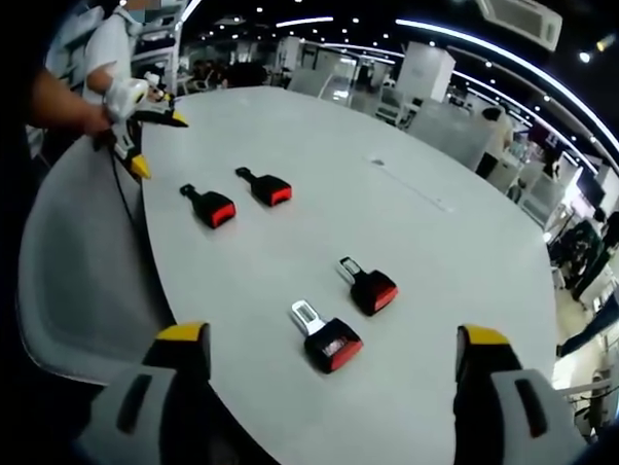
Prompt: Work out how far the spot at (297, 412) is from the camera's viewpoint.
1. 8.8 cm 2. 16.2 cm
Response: 2. 16.2 cm

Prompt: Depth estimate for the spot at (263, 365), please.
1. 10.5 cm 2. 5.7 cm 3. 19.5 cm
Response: 3. 19.5 cm

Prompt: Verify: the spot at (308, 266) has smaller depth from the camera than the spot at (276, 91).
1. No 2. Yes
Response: 2. Yes

